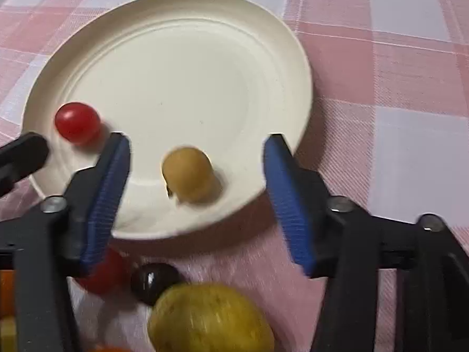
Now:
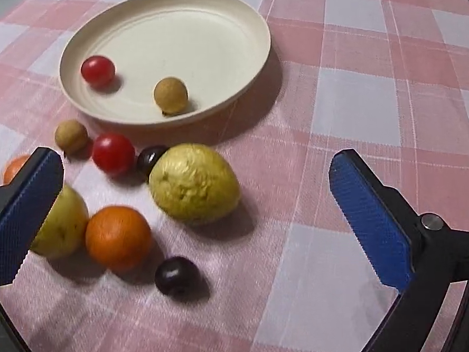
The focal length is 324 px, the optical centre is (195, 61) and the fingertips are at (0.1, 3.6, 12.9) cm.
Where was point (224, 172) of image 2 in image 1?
[253, 334]
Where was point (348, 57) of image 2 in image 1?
[408, 85]
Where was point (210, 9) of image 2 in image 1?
[221, 17]
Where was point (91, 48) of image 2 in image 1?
[67, 83]
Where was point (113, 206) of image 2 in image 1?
[106, 348]
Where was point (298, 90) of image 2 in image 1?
[348, 148]
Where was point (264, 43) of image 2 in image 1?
[300, 75]
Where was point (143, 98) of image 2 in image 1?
[145, 171]
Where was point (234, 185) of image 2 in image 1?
[267, 341]
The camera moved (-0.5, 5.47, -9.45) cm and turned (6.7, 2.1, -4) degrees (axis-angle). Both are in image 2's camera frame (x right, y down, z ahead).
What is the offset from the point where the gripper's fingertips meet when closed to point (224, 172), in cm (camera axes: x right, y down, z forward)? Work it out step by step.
Same point in image 1: (253, 334)
Lens distortion: too large to triangulate
Depth by eye ≈ 17.2 cm
Right of the camera ≈ 1.6 cm
Down from the camera ≈ 6.1 cm
From the fingertips = (right, down, depth) - fingertips = (1.6, 6.1, 17.2) - (0.1, 3.6, 12.9) = (1.5, 2.5, 4.3) cm
Between the fingers? no
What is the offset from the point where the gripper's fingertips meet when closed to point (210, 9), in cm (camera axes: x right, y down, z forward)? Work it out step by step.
Same point in image 1: (221, 17)
Lens distortion: small
With the camera's turn undone = (221, 17) rotated by (-6.7, -2.1, 4) degrees = (211, 57)
Parallax in y = 57 - 9 = 48 px
Pixels from centre = 57 - 61 = -4 px
Depth = (focal length · move down - pixels from centre · move ahead) / parallax = (324 · 5.47 - (-4) · (-9.45)) / 48 = (1772.28 - 37.8) / 48 = 1734.48 / 48 = 36.1 cm
Right of the camera = (x - centre x) · depth / focal length = (210 - 195) · 36.1 / 324 = 1.7 cm
Down from the camera = (y - centre y) · depth / focal length = (9 - 61) · 36.1 / 324 = -5.8 cm
From the fingertips = (right, down, depth) - fingertips = (1.7, -5.8, 36.1) - (0.1, 3.6, 12.9) = (1.6, -9.4, 23.2) cm
Between the fingers? no
